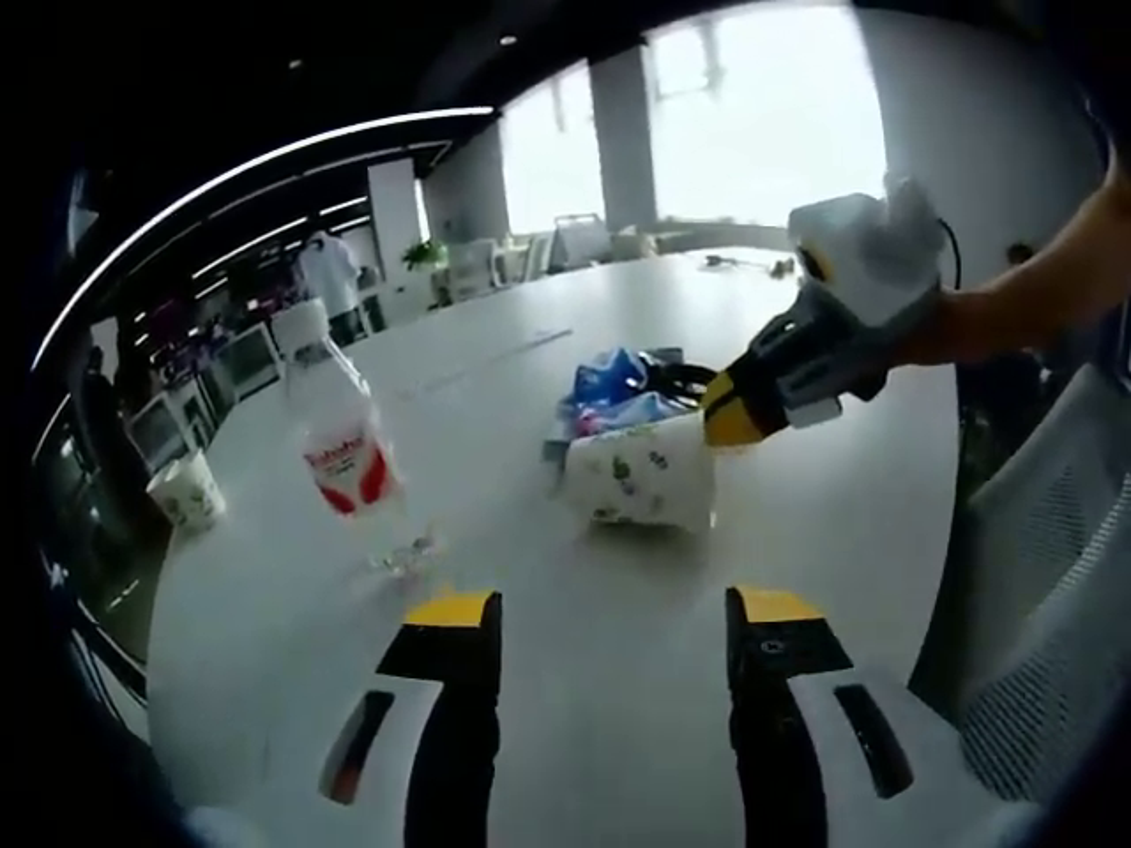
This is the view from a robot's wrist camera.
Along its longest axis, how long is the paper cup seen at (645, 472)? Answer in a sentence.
The longest measurement of the paper cup seen at (645, 472) is around 86 millimeters.

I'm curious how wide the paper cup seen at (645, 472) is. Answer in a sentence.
To fit around the paper cup seen at (645, 472), the fingers should spread 55 millimeters.

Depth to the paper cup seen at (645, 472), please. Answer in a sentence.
Seen from the camera, the paper cup seen at (645, 472) lies at a depth of 199 millimeters.

